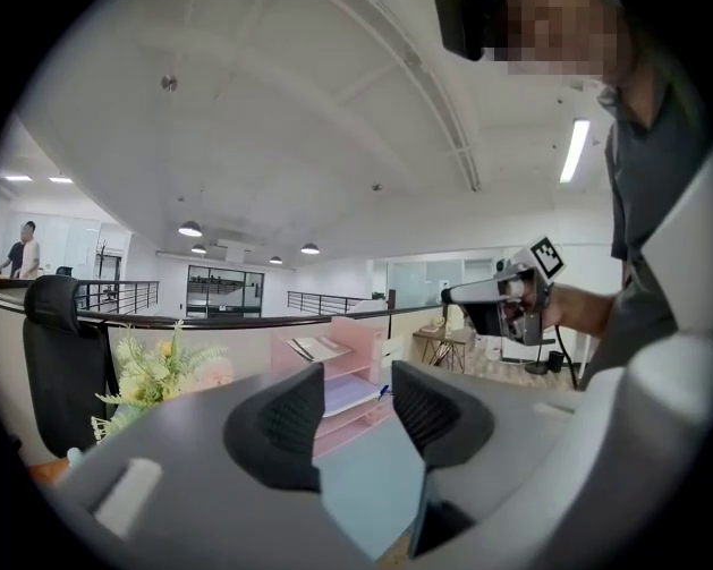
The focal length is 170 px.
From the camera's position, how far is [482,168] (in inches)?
89.10

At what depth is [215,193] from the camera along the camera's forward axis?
3.152 meters

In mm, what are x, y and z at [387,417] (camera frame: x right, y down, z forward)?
(105, 459, 499)

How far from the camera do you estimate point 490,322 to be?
235 millimetres

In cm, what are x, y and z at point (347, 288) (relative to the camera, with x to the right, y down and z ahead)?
(-29.6, 11.1, 553.5)

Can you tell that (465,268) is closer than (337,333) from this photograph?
No

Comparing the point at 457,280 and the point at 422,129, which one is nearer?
the point at 422,129

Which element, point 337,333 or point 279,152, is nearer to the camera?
point 337,333

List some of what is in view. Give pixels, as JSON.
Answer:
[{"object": "strip light", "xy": [578, 149]}]

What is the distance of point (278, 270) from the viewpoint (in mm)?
6667

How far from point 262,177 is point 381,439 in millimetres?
4444

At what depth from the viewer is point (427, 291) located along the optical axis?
5334 mm

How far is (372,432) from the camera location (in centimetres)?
43.3

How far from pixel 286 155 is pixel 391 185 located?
2.305m

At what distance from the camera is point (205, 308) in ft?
16.998

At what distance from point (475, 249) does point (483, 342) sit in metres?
2.102

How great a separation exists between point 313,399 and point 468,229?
399.0 centimetres

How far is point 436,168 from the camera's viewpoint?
273.4 centimetres
